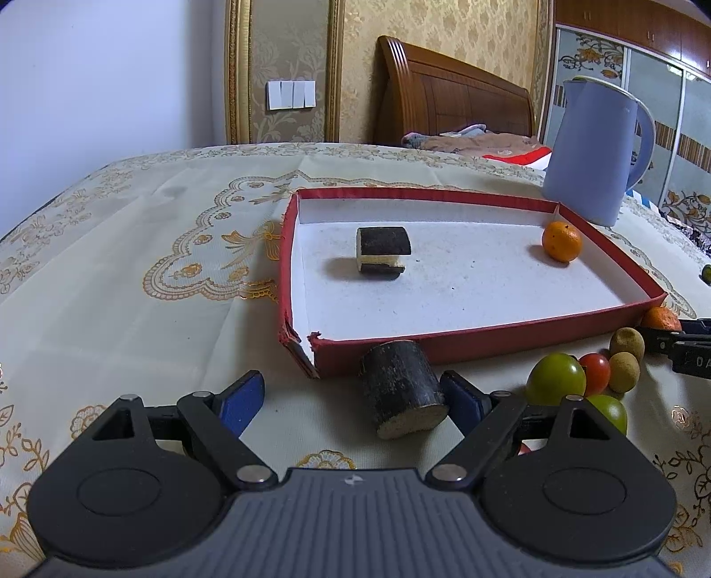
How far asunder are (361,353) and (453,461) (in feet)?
0.29

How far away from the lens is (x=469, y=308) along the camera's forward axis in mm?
220

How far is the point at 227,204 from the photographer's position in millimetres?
348

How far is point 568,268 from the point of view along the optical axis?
27.7 cm

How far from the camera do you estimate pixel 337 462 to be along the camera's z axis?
5.07 inches

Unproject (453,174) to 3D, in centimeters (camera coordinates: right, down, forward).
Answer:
(16.6, -19.8, 50.0)

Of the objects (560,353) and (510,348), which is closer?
(560,353)

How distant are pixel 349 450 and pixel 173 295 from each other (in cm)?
16.2

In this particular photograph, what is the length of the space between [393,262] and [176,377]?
6.28 inches

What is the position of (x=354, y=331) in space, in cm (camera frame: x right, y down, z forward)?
(0.1, 2.1, 19.6)

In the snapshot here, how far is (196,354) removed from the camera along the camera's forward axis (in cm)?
17.1

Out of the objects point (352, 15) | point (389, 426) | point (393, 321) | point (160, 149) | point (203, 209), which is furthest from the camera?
point (352, 15)

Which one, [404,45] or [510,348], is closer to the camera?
[510,348]

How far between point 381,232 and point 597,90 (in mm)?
441

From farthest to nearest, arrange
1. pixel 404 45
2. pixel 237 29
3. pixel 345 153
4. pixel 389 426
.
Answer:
pixel 404 45 > pixel 237 29 > pixel 345 153 > pixel 389 426

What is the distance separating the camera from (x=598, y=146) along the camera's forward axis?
0.36 meters

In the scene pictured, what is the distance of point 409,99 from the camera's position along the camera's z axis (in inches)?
43.66

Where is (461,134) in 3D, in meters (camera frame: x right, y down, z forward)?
(0.516, -0.755, 1.374)

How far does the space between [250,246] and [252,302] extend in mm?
77

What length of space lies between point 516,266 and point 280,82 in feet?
2.88

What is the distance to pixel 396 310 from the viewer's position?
0.21 m

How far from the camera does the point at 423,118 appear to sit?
1.20 m

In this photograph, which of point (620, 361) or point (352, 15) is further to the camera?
point (352, 15)
